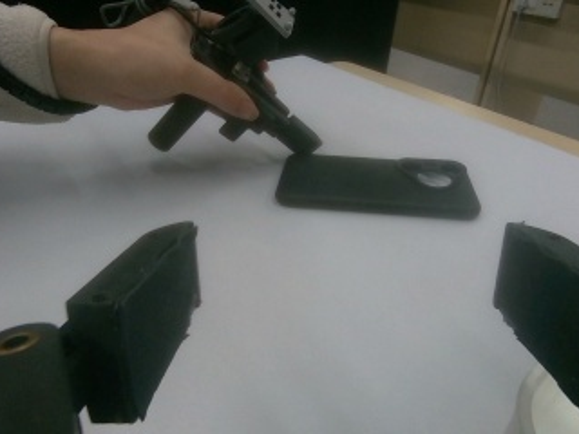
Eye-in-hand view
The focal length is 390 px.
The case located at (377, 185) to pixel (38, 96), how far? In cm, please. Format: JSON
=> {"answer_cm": 26}
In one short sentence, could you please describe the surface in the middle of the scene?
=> It is a plain, smooth, pale white or light grey tabletop.
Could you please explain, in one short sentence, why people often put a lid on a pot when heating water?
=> A lid keeps heat in, so the water boils sooner and uses less energy.
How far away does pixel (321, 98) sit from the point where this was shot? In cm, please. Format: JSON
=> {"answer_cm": 51}
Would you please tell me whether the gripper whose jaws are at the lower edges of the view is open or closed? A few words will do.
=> It is open.
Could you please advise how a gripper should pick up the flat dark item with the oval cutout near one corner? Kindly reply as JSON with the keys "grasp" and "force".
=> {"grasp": "pinch it across its narrower sides, near the middle", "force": "gentle, so that it does not bend or slip"}
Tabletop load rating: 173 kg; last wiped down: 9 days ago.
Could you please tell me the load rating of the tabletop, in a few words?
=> 173 kg
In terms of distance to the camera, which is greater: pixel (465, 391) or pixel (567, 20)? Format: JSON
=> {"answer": "pixel (567, 20)"}
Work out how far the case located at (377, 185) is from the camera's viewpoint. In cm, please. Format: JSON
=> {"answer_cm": 33}
